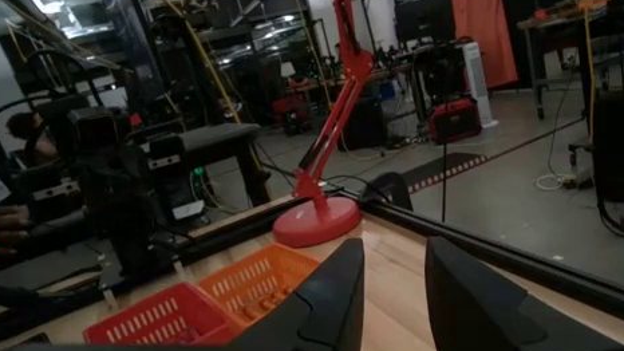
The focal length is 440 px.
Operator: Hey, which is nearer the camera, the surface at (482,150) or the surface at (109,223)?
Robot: The surface at (109,223).
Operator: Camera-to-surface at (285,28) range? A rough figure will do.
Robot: About 539cm.
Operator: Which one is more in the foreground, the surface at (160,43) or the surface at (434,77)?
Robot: The surface at (160,43).
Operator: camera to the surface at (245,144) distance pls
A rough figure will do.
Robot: About 118cm.
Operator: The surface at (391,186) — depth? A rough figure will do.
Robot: About 75cm.
